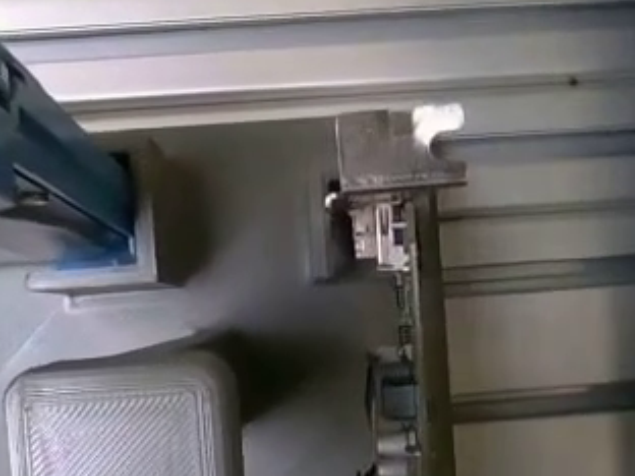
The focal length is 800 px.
Query: Depth check: which is nearer the camera, the gpu seen at (420, 444) or the tray seen at (285, 324)?
Result: gpu
Query: Quick one: depth of the square grey block seen at (121, 470) in mm? Just the number.
Result: 97
Query: quick q: the surface at (151, 241) under 400 mm from the cam?
Result: Yes.
Query: What's the camera depth reading for the surface at (145, 273) in mm? Just the number.
Result: 203
Query: From this vantage point, how far off is the surface at (489, 361) in mm? Just the number.
Result: 243
Query: Could you estimate how far the surface at (310, 27) is from the camera in mm? Just the number.
Result: 251
Query: Find the depth of the surface at (410, 375). [mm] Just the number.
Result: 167
Query: Which lies at the greater depth: the surface at (58, 116) or the surface at (554, 267)?
Result: surface at (554, 267)
